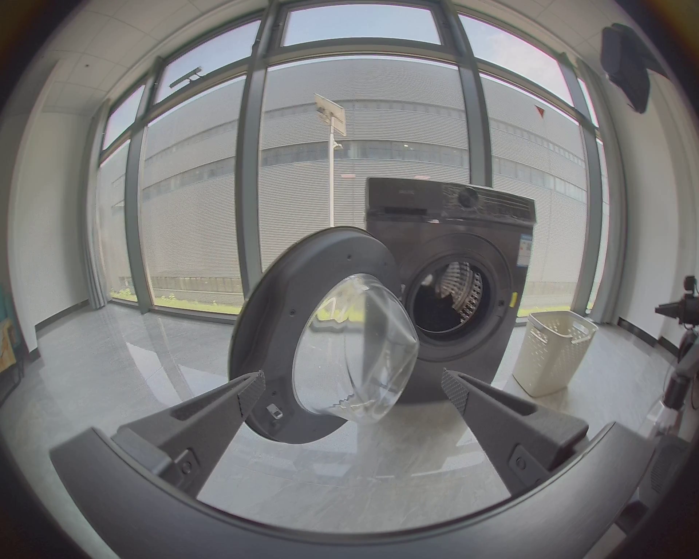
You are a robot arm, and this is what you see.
> Not the pixel distance, the real one: how far is point (297, 299) from point (493, 198)?
A: 30.2 centimetres
B: 119.7 centimetres
C: 60.1 centimetres
C
> What's the spatial distance between point (289, 354) and point (503, 246)?
A: 64.7 centimetres
B: 33.0 centimetres
C: 16.9 centimetres
A
> Point (289, 354) — depth?
A: 6.7 centimetres
B: 3.6 centimetres
C: 12.6 centimetres
D: 23.7 centimetres
D
> If you measured straight from point (196, 267) to point (315, 386) with a ruler, what would you get?
A: 158.5 centimetres
B: 98.5 centimetres
C: 254.9 centimetres
A
> If I'm looking through this camera, how far away is point (297, 299)?
A: 23.3 centimetres
B: 54.5 centimetres
C: 15.3 centimetres
D: 35.7 centimetres
A
